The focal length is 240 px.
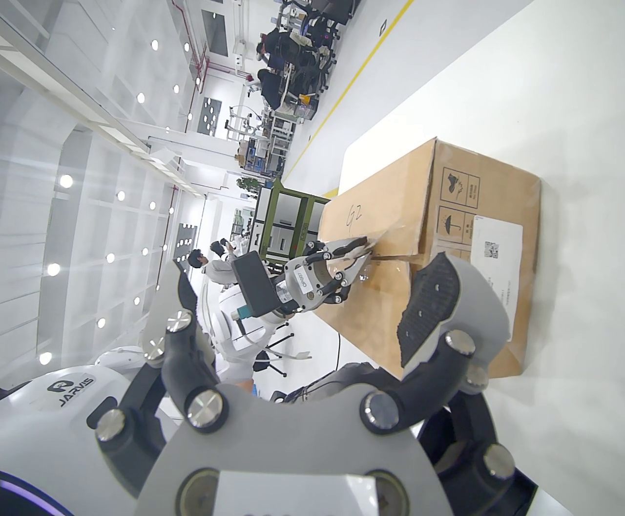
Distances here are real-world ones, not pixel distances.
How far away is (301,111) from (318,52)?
1014mm

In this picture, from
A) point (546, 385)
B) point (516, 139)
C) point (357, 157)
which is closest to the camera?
point (546, 385)

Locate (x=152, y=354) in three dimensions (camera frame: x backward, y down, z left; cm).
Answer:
(-7.4, 3.5, 5.1)

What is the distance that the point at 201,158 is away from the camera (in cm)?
557.4

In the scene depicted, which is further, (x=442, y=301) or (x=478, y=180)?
(x=478, y=180)

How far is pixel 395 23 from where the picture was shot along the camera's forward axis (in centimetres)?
206.0

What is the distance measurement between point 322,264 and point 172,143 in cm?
657.6

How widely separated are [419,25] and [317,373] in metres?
3.159

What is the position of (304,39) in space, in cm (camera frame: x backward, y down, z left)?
(-374.1, -349.5, 6.1)

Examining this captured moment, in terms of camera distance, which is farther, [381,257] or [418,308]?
[381,257]

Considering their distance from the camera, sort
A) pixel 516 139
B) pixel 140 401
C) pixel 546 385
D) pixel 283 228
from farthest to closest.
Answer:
pixel 283 228
pixel 516 139
pixel 546 385
pixel 140 401

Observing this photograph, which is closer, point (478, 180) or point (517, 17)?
point (478, 180)

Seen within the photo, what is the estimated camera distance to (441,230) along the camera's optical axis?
22.9 cm

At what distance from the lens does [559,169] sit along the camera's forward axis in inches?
9.55

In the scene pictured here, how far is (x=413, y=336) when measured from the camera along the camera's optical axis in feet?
0.270

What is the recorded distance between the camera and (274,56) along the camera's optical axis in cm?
383.1

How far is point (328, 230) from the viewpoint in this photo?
486 mm

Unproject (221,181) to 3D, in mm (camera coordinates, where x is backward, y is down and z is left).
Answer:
(-6327, -1816, 2373)

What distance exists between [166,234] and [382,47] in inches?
270.99

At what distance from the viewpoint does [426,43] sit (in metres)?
1.573

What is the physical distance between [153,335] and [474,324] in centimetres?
10.7

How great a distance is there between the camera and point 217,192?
6.359m

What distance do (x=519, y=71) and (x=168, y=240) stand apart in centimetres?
774.7
